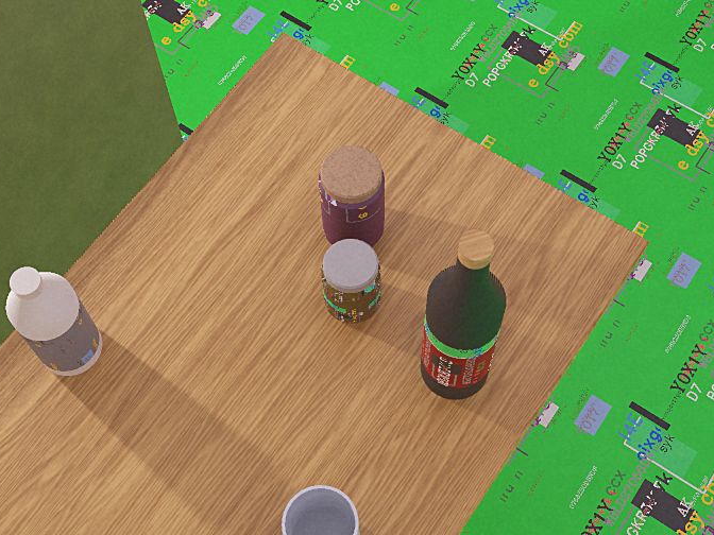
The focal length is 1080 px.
Please determine whether the surface at (665,203) is closer to the camera than the jar seen at (351,280).
(A) Yes
(B) No
B
Please compute the straight-line distance between the jar seen at (351,280) and the surface at (340,169).
(A) 12 centimetres
(B) 23 centimetres
A
Out of the surface at (701,155) and the bottle seen at (462,321), which is closer in?
(A) the surface at (701,155)
(B) the bottle seen at (462,321)
B
I'd like to know the distance between the surface at (537,410) and the bottle seen at (462,321).
(A) 41 centimetres
(B) 23 centimetres
B
Can you tell how far the surface at (68,360) is from the camera?
(A) 232 centimetres
(B) 117 centimetres
B
how far away is the surface at (333,182) from the camera in this shot
(A) 845 centimetres
(B) 435 centimetres
(C) 116 centimetres
(D) 224 centimetres
C
Find the distance between the surface at (340,169) and the camera.
(A) 74 centimetres
(B) 183 centimetres
(C) 288 centimetres
(D) 116 centimetres
D
depth from camera for the surface at (401,406)
(A) 258 centimetres
(B) 118 centimetres
(C) 562 centimetres
B
